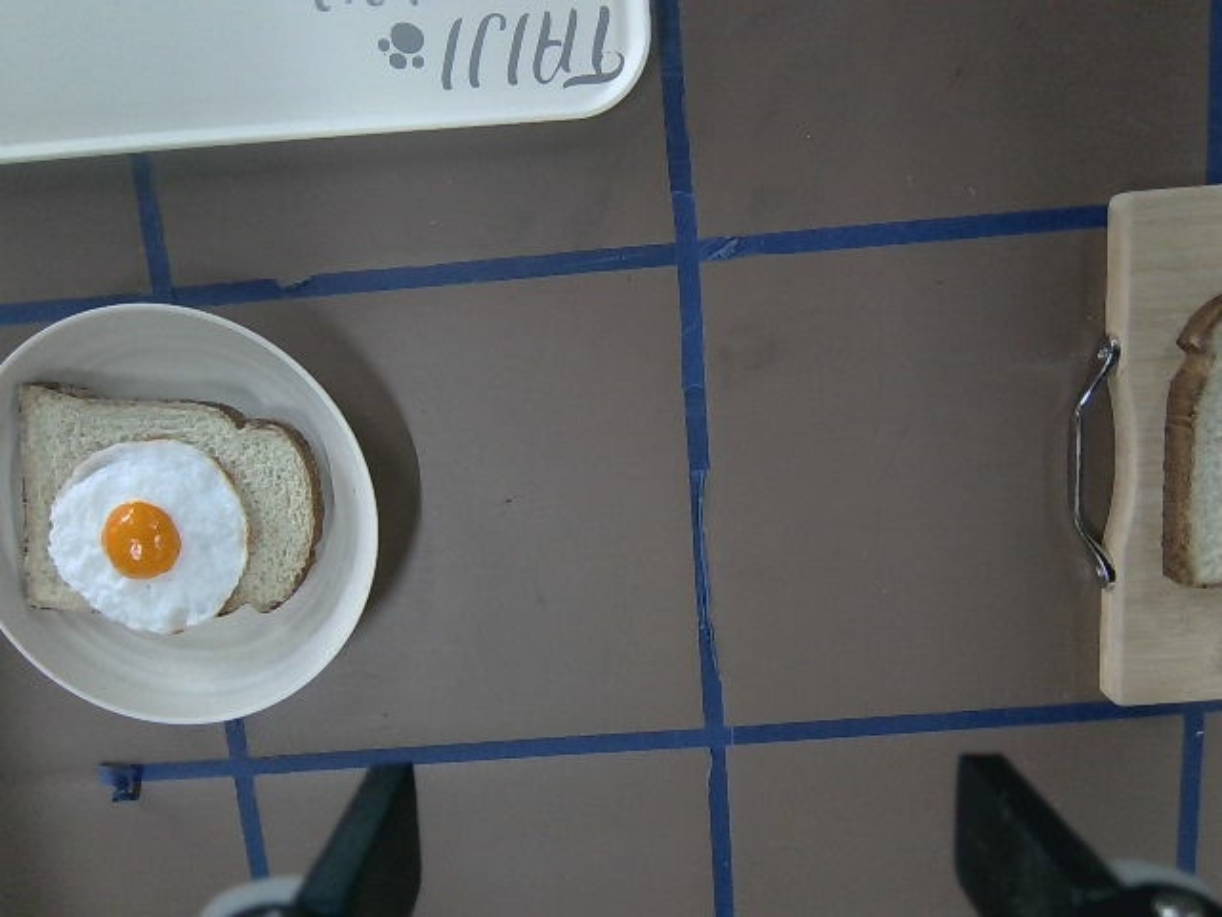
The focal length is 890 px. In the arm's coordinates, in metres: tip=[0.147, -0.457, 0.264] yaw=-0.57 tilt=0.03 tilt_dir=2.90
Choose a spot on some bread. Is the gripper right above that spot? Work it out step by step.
Bread: at (1194, 400)
Where the gripper would land: (657, 511)
Error right in the picture ≈ 0.233 m
Error up in the picture ≈ 0.050 m
Picture right, in the arm's axes = (cos(yaw), sin(yaw)) = (cos(-0.57), sin(-0.57)) = (0.842, -0.540)
Picture up, in the arm's axes = (-sin(yaw), cos(yaw)) = (0.540, 0.842)
Move = error right × picture right + error up × picture up = 0.233 × (0.842, -0.540) + 0.050 × (0.540, 0.842) = (0.223, -0.084) m
New position = tip + move = (0.147, -0.457) + (0.223, -0.084) = (0.370, -0.541) m
Distance to move = √(0.223² + (-0.084)²) = 0.238 m
Lined up (within 0.02 m)? 0.238 ≥ 0.02, so no
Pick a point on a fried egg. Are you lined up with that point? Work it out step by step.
Fried egg: at (146, 516)
Where the gripper would land: (657, 511)
Error right in the picture ≈ -0.232 m
Error up in the picture ≈ 0.007 m
Picture right, in the arm's axes = (cos(yaw), sin(yaw)) = (cos(-0.57), sin(-0.57)) = (0.842, -0.540)
Picture up, in the arm's axes = (-sin(yaw), cos(yaw)) = (0.540, 0.842)
Move = error right × picture right + error up × picture up = -0.232 × (0.842, -0.540) + 0.007 × (0.540, 0.842) = (-0.192, 0.131) m
New position = tip + move = (0.147, -0.457) + (-0.192, 0.131) = (-0.045, -0.326) m
Distance to move = √((-0.192)² + 0.131²) = 0.232 m
Lined up (within 0.02 m)? 0.232 ≥ 0.02, so no
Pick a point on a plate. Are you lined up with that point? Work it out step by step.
Plate: at (222, 669)
Where the gripper would land: (657, 511)
Error right in the picture ≈ -0.216 m
Error up in the picture ≈ -0.074 m
Picture right, in the arm's axes = (cos(yaw), sin(yaw)) = (cos(-0.57), sin(-0.57)) = (0.842, -0.540)
Picture up, in the arm's axes = (-sin(yaw), cos(yaw)) = (0.540, 0.842)
Move = error right × picture right + error up × picture up = -0.216 × (0.842, -0.540) + (-0.074) × (0.540, 0.842) = (-0.222, 0.054) m
New position = tip + move = (0.147, -0.457) + (-0.222, 0.054) = (-0.075, -0.403) m
Distance to move = √((-0.222)² + 0.054²) = 0.228 m
Lined up (within 0.02 m)? 0.228 ≥ 0.02, so no
